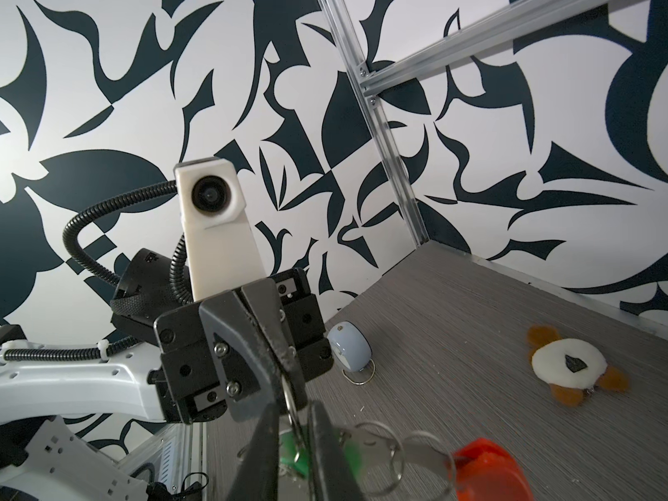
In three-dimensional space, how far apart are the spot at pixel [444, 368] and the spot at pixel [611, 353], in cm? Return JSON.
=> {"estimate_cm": 20.9}
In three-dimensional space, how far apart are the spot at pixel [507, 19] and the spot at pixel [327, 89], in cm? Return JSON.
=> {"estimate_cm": 37.3}
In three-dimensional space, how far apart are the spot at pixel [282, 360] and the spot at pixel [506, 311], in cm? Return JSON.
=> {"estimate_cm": 55.1}
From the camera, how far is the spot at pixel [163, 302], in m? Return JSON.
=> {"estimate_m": 0.212}
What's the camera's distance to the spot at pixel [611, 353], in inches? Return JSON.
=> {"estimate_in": 17.2}
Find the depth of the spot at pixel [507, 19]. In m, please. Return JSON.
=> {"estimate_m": 0.361}
